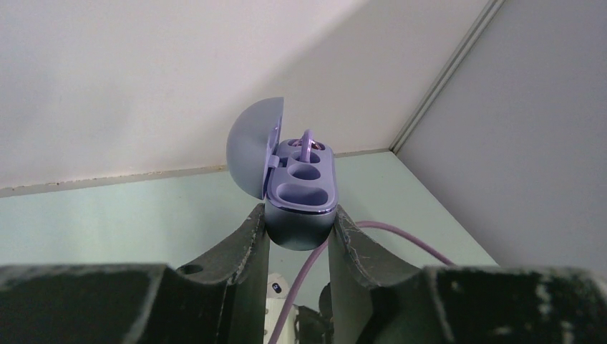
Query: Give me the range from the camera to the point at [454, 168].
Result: From where the picture was taken, the point at [454, 168] is about 94.7 centimetres away.
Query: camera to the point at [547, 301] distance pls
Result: The point at [547, 301] sits 3.4 centimetres from the camera.
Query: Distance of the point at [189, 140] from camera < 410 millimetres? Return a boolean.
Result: false
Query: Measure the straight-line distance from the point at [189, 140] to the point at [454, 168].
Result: Taking depth into account, the point at [189, 140] and the point at [454, 168] are 76.7 centimetres apart.
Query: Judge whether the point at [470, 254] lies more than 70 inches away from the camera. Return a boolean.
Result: false
